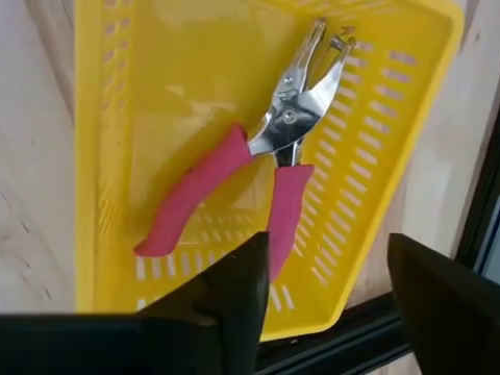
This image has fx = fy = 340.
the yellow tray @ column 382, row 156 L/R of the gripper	Right.
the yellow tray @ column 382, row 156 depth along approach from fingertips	0.043 m.
